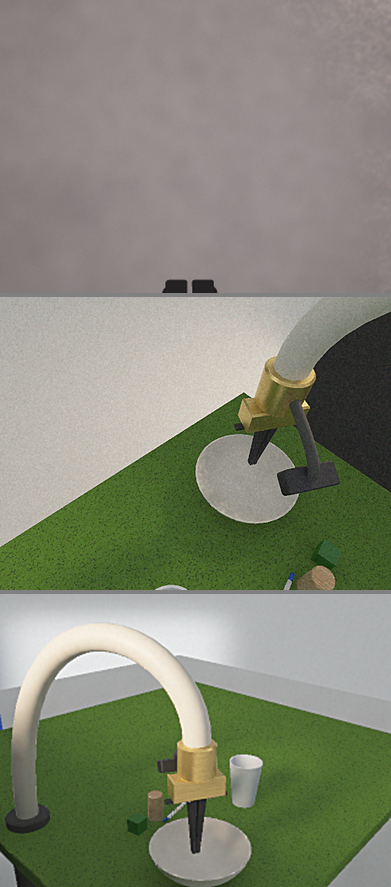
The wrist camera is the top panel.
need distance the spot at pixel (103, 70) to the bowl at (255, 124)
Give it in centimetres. 5.7
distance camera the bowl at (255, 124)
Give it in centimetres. 17.6
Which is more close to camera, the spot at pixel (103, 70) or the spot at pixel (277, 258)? spot at pixel (103, 70)
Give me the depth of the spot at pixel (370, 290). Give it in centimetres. 19.0
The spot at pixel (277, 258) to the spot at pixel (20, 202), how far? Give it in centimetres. 10.2
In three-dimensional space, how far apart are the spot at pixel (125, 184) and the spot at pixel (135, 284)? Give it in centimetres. 4.1
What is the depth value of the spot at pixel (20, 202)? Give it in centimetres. 16.7
